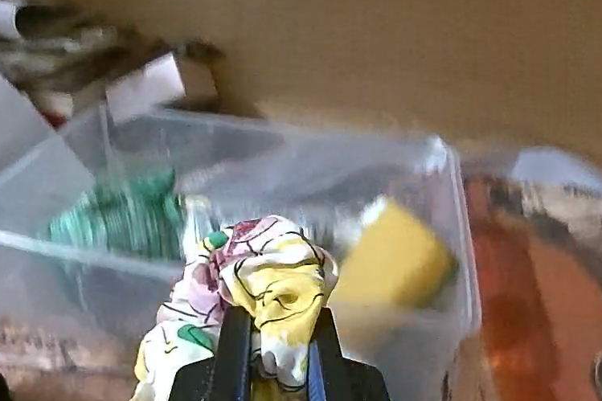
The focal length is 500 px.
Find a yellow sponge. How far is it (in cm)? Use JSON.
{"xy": [399, 264], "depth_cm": 20.4}
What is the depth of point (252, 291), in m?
0.116
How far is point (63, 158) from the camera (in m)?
0.306
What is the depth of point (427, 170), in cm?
31.1
